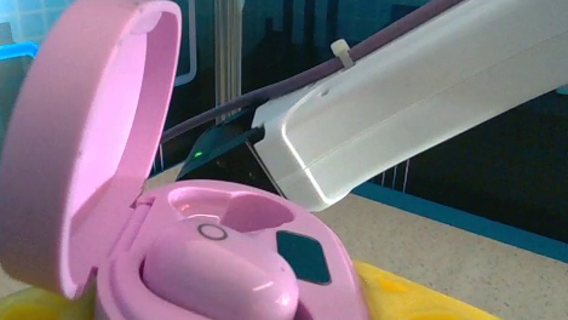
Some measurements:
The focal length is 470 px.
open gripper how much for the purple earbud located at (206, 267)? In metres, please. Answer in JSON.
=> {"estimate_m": 0.014}
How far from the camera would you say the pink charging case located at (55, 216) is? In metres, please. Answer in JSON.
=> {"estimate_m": 0.061}
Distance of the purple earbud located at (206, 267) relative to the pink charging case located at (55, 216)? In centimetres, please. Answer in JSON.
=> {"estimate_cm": 2.2}
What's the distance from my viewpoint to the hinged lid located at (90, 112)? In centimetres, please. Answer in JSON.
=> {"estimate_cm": 6.1}
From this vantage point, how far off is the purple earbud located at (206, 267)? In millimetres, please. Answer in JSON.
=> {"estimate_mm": 67}
